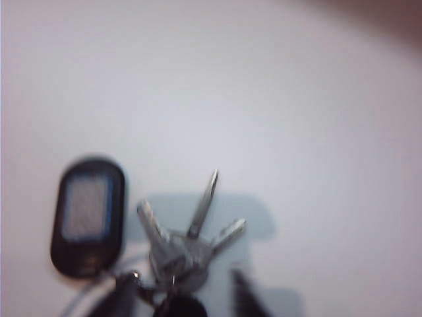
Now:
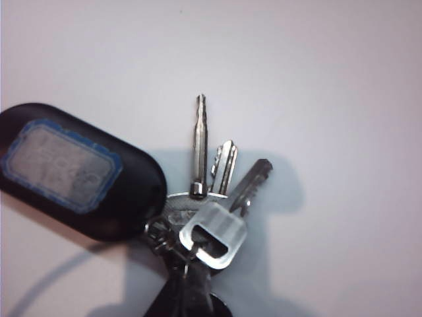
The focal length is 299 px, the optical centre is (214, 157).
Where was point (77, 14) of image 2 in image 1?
[111, 104]
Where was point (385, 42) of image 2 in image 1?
[317, 120]
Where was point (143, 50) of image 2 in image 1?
[154, 128]
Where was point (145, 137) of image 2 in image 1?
[155, 186]
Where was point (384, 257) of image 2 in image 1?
[315, 268]
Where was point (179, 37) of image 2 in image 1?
[178, 119]
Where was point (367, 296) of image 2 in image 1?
[304, 294]
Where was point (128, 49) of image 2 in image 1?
[144, 128]
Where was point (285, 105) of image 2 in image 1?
[249, 164]
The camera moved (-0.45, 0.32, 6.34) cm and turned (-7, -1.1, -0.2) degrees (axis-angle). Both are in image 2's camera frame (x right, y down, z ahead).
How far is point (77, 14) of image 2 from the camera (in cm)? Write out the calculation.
Match in image 1: (111, 104)
Lens distortion: small
Without the rotation = (111, 104) rotated by (7, 1.1, 0.2) degrees = (115, 65)
Disparity in y = 65 − 14 = 51 px
Pixels from centre = 65 − 157 = -92 px
Depth = (focal length × move down − pixels from centre × move ahead) ÷ disparity = (299 × 0.32 − (-92) × 6.34) ÷ 51 = (95.68 − (-583.28)) ÷ 51 = 678.96 ÷ 51 = 13.3 cm
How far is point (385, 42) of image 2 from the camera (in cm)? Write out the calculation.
Match in image 1: (317, 120)
Lens distortion: small
Without the rotation = (317, 120) rotated by (7, 1.1, 0.2) degrees = (326, 82)
Disparity in x = 326 − 385 = -59 px
Pixels from centre = 326 − 214 = 112 px
Depth = (focal length × move right − pixels from centre × move ahead) ÷ disparity = (299 × (-0.45) − 112 × 6.34) ÷ (-59) = (-134.55 − 710.08) ÷ (-59) = -844.63 ÷ (-59) = 14.3 cm
